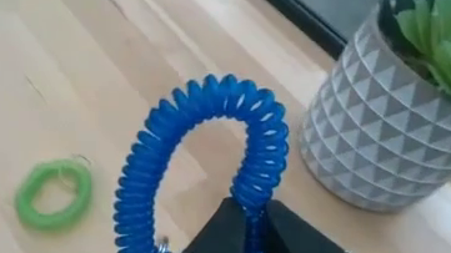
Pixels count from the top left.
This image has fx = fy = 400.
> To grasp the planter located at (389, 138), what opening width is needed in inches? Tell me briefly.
4.6in
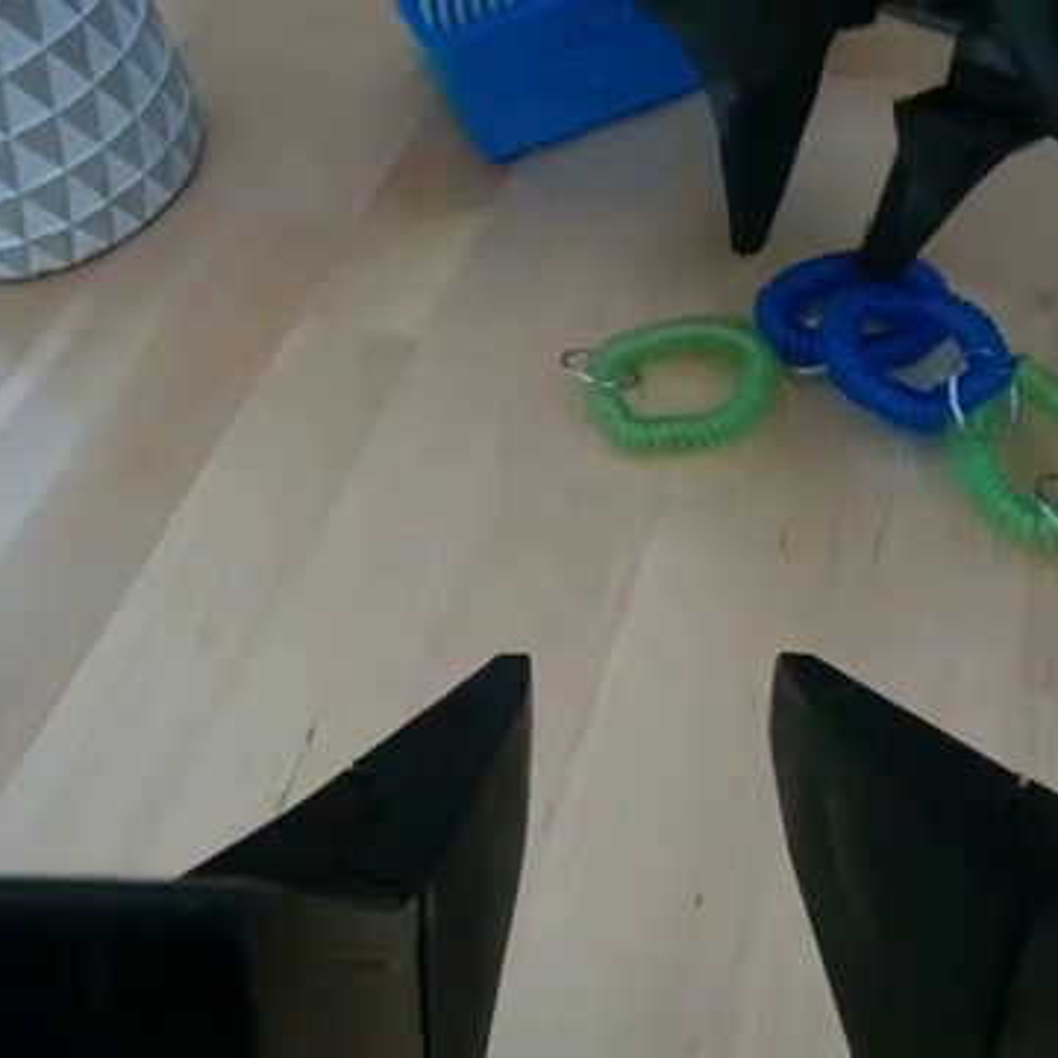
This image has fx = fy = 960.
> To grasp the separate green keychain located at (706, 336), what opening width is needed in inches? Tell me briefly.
2.2in
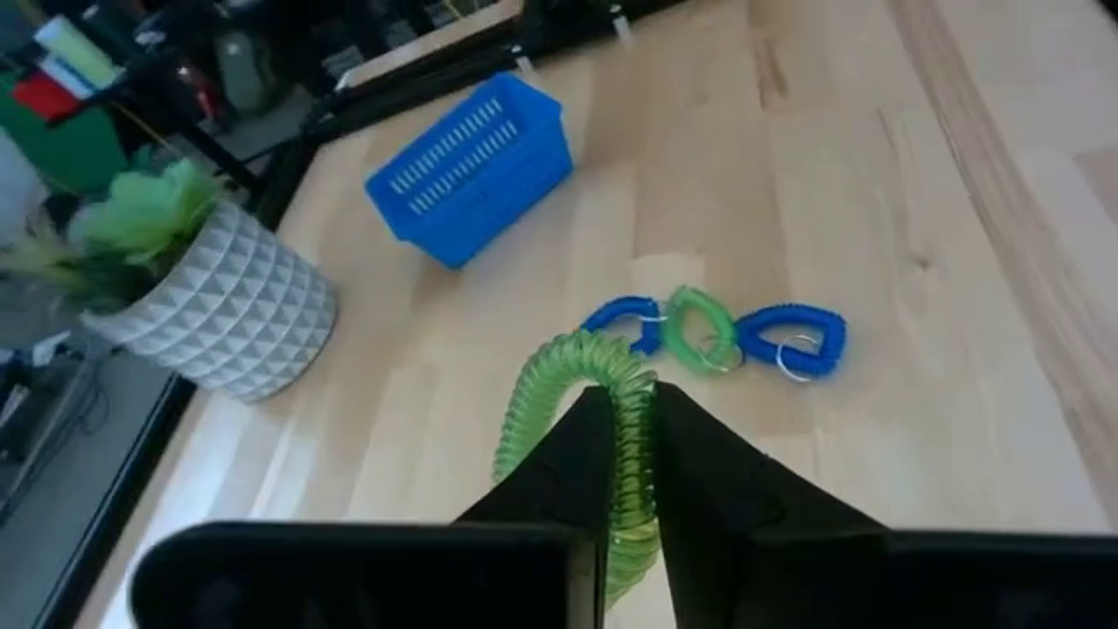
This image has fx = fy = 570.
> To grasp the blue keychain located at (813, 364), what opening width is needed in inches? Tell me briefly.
2.0in
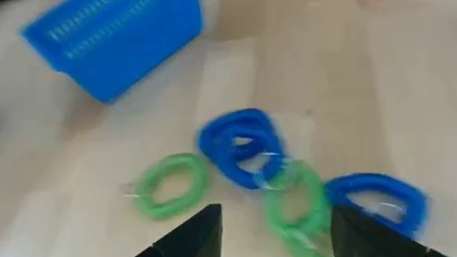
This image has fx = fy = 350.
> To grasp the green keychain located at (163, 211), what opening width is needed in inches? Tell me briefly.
2.1in
